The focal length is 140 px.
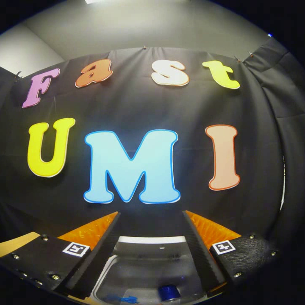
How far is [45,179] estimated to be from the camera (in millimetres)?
459

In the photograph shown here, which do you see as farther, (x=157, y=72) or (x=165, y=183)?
(x=157, y=72)

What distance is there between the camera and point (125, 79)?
571mm

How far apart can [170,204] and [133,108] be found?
17.74 inches

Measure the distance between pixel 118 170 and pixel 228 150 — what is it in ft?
1.475

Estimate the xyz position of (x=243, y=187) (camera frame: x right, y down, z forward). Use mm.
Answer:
(405, 171, 481)

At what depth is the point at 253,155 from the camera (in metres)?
0.500

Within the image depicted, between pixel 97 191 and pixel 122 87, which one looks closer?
pixel 97 191

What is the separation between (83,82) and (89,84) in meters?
0.052

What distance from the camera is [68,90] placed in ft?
1.819

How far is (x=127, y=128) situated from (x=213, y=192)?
0.446 m

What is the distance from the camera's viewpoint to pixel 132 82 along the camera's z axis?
1.858 feet

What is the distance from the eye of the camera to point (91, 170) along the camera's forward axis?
18.61 inches

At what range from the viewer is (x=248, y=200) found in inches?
18.45

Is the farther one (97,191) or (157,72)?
(157,72)

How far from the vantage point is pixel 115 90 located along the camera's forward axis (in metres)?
0.557

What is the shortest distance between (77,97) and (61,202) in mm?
563

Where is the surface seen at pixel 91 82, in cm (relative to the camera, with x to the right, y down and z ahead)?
(-32.1, -41.8, 56.9)

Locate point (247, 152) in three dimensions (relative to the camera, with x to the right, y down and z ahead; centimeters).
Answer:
(43.0, -0.2, 50.6)

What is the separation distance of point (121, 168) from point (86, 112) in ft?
1.082

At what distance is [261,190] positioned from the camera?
0.467m
